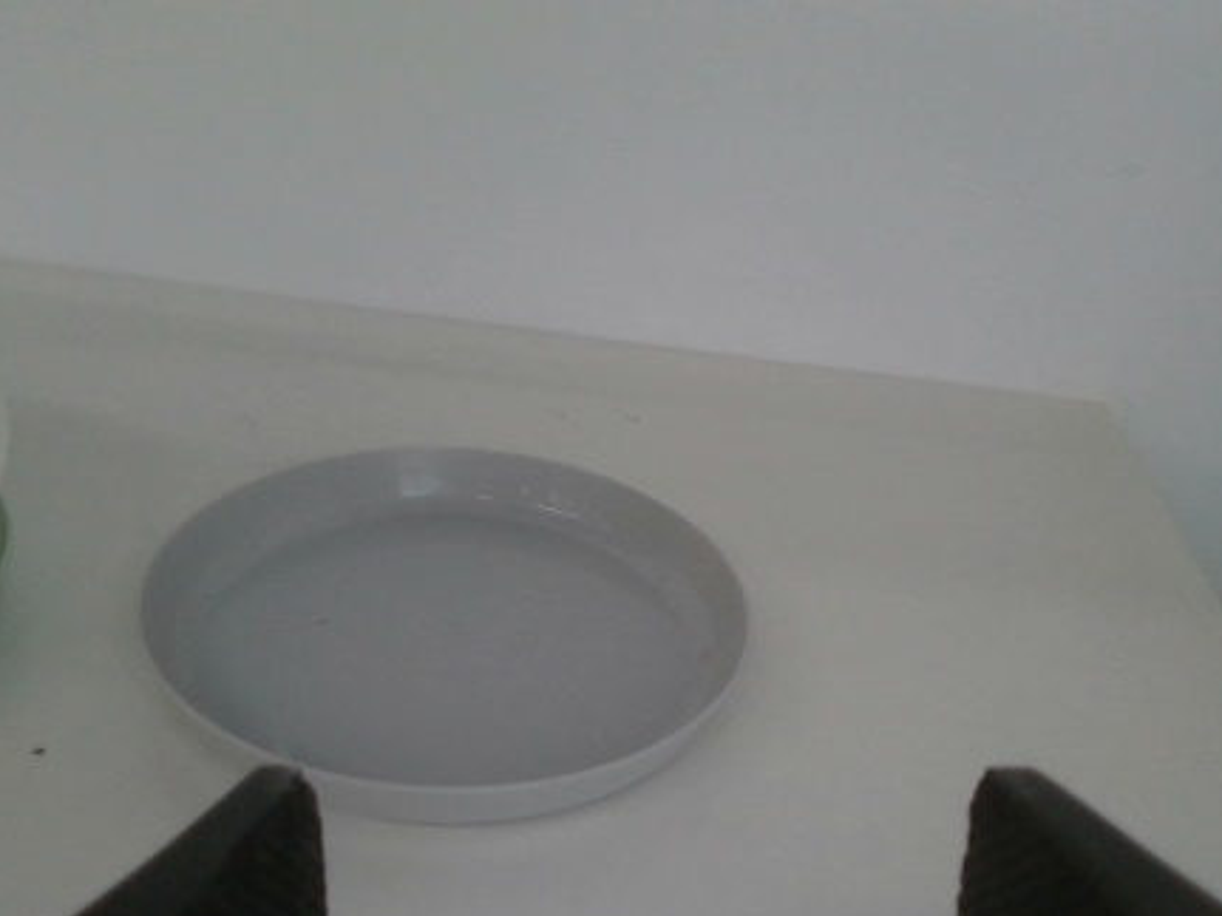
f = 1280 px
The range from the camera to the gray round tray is 411 mm.
